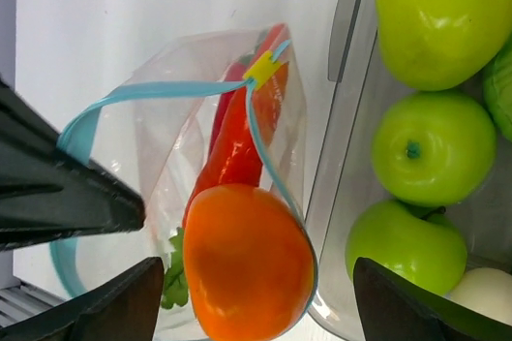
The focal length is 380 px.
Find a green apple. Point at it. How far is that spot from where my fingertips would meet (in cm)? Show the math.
Where the fingertips would meet: at (256, 265), depth ≈ 14.9 cm
Green apple: at (419, 246), depth ≈ 24.5 cm
Ahead = object depth - fingertip depth = 24.5 - 14.9 = 9.6 cm
Right of the fingertips ≈ 10.4 cm
Down from the fingertips ≈ 0.0 cm
Straight-line distance = √(ahead² + right² + down²) = √(9.6² + 10.4² + 0.0²) = 14.2 cm
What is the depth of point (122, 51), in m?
0.495
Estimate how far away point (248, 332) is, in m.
0.150
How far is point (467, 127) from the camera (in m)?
0.227
